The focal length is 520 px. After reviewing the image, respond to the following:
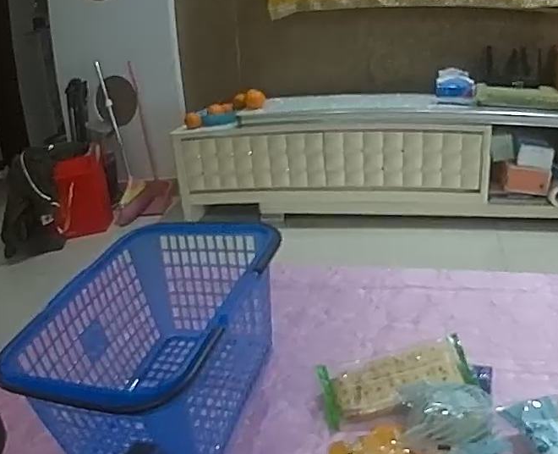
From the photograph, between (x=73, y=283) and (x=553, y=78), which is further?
(x=553, y=78)

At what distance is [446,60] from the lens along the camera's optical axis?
6.031ft

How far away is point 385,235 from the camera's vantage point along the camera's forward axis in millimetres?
1709

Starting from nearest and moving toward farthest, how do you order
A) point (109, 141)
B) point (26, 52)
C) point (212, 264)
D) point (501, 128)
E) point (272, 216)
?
1. point (212, 264)
2. point (501, 128)
3. point (272, 216)
4. point (109, 141)
5. point (26, 52)

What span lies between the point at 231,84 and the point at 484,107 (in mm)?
1054

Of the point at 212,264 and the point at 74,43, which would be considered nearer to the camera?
the point at 212,264

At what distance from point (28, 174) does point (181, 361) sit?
5.562ft

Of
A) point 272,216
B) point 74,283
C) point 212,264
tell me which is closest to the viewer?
point 74,283

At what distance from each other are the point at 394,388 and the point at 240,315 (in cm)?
14.2

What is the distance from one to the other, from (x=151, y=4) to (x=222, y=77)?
18.32 inches

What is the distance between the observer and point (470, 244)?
1.580 meters

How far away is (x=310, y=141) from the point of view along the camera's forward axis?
5.730 feet

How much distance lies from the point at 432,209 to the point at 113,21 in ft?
5.223

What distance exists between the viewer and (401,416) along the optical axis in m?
0.400

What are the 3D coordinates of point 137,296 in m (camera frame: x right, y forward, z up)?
(-0.152, 0.531, -0.068)

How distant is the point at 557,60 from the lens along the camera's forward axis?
159.6 centimetres

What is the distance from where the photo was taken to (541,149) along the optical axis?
1.557 m

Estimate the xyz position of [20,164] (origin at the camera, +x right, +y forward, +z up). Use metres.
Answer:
(-1.056, 1.907, 0.278)

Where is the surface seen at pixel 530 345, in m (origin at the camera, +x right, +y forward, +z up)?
(0.249, 0.461, -0.115)

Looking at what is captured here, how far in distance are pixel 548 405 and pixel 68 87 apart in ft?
7.501

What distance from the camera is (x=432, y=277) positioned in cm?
60.7

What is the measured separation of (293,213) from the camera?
1.915 m

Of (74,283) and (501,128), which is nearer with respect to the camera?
(74,283)
